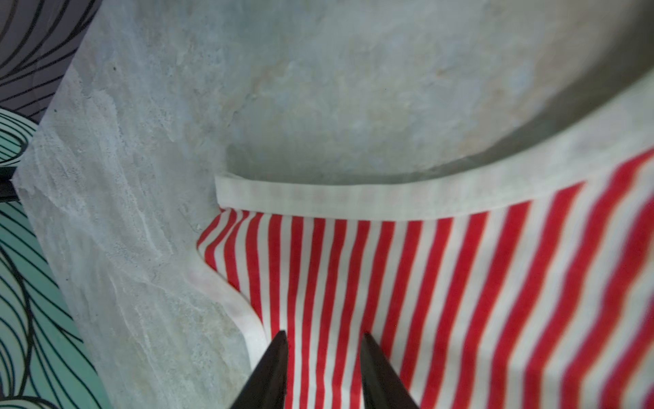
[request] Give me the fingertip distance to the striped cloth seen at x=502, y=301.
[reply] Roughly 65 mm
